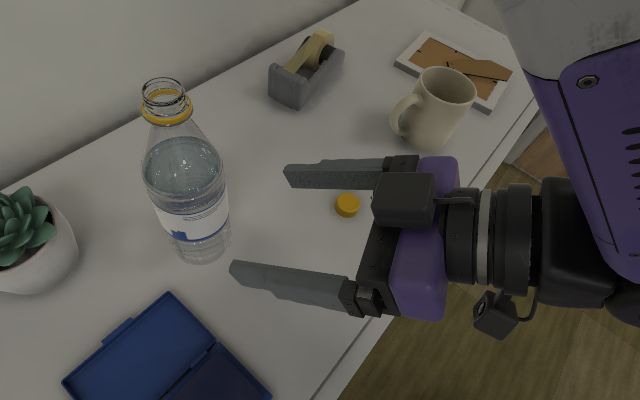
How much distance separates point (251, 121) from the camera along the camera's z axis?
1.689 ft

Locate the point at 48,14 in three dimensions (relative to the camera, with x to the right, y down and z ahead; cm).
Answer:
(-26.3, -18.0, 34.5)

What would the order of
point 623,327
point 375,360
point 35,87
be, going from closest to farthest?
point 35,87, point 375,360, point 623,327

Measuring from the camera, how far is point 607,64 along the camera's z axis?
7.6 cm

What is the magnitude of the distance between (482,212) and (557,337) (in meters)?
1.373

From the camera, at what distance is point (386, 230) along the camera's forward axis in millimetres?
233

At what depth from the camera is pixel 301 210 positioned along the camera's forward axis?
1.458 ft

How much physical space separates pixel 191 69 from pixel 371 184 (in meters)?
0.370

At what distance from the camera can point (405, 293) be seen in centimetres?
20.8

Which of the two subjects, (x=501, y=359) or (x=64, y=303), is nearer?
(x=64, y=303)

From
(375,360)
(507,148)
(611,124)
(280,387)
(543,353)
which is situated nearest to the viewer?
(611,124)

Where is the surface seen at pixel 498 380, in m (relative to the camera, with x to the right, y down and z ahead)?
(0.575, 0.581, 1.147)

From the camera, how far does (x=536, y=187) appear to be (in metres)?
1.649

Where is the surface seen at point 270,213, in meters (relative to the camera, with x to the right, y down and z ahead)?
(-0.061, 0.017, 0.435)

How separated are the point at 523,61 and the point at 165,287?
372 mm

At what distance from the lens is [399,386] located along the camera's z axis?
1.092 m

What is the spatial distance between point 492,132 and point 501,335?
411 millimetres

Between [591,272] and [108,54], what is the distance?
0.496 meters

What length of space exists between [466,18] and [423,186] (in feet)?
2.396

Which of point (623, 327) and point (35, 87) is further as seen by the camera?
point (623, 327)

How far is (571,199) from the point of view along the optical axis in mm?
198

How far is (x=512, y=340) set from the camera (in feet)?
4.027

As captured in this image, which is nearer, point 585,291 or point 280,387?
point 585,291
